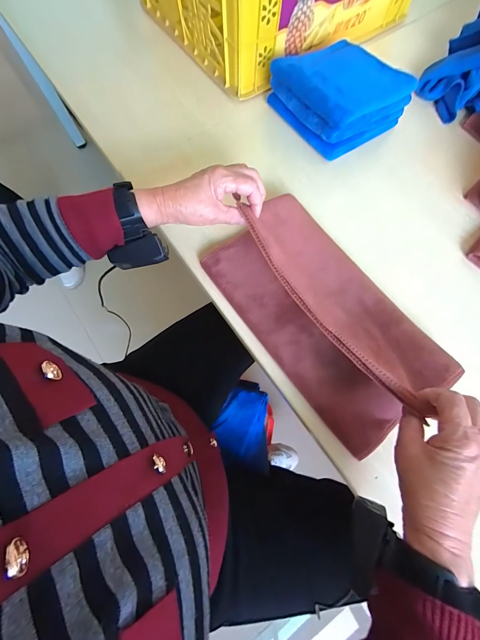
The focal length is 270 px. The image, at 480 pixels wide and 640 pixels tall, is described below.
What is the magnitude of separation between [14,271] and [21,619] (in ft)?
1.000

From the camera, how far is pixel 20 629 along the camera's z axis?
0.125 metres

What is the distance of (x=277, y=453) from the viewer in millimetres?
813

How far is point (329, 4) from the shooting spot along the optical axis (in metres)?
0.474

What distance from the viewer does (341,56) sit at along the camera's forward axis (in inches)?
17.55

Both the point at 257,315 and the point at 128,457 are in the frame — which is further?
the point at 257,315

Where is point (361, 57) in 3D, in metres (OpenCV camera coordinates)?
(0.201, -0.435, 0.452)

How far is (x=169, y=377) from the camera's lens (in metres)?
0.547

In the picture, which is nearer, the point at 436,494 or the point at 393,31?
the point at 436,494

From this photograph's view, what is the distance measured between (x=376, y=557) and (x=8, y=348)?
0.344 m

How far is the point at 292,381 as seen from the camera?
0.344 meters

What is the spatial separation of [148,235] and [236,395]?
14.07 inches

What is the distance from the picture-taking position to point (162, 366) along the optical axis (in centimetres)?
54.4

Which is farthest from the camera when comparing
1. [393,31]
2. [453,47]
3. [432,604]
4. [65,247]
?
[393,31]

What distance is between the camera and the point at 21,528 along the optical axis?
14.1cm

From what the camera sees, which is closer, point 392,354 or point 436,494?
point 436,494

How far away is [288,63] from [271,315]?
40.9 centimetres

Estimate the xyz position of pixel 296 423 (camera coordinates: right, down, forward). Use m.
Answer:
(0.210, 0.388, 1.019)

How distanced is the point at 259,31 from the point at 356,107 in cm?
21.4

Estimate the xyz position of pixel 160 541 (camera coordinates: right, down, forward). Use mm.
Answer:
(-53, 148, 183)

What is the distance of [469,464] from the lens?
219 millimetres

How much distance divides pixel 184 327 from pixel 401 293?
39.3 centimetres

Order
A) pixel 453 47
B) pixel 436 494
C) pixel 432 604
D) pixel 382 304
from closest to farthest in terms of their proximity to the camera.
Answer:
pixel 432 604 → pixel 436 494 → pixel 382 304 → pixel 453 47
